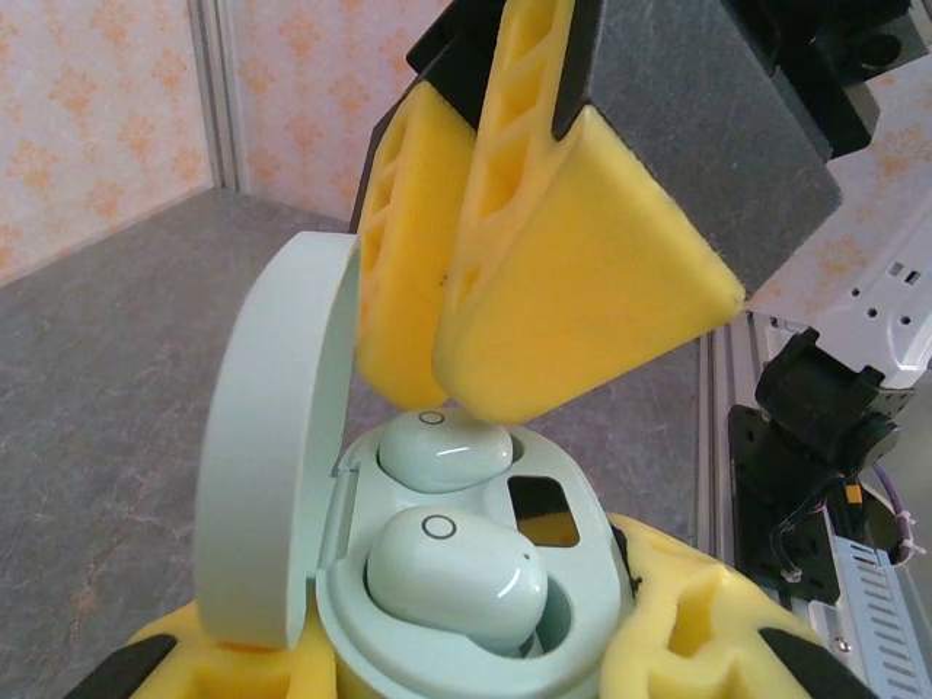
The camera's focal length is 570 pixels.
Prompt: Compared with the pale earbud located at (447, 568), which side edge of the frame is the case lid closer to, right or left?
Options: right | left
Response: left

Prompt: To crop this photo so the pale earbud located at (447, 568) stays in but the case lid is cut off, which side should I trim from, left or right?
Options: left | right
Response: left

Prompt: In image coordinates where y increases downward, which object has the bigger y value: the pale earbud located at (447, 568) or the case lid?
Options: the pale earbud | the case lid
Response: the pale earbud

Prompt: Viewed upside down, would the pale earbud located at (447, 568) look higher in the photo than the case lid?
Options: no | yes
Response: yes

